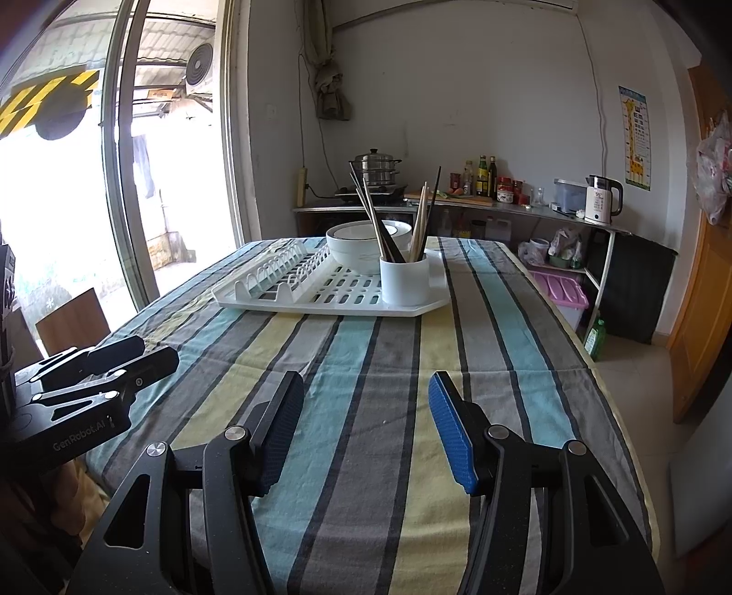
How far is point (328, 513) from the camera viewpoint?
5.92 inches

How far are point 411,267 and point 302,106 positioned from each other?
62.38 inches

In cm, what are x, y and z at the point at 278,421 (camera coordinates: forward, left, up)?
(8.7, 2.9, -3.9)

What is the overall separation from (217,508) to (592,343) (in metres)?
1.671

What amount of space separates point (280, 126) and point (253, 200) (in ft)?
1.503

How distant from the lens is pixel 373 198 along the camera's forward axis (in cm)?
138.6

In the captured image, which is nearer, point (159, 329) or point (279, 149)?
point (159, 329)

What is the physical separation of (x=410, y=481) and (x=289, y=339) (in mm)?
227

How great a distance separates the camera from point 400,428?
21.6 centimetres

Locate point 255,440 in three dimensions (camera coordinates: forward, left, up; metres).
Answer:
(0.074, 0.033, -0.041)

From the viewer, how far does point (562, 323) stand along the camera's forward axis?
0.329 metres

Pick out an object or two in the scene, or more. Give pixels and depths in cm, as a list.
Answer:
- cup (404,283): 36.1 cm

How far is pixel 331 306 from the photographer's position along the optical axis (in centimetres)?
38.9

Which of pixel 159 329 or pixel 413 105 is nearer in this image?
pixel 159 329

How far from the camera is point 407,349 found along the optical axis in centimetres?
31.1

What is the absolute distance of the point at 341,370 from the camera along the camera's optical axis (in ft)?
0.934

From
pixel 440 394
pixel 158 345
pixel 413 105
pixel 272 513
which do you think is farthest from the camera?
pixel 413 105

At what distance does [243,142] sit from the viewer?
113.9 cm
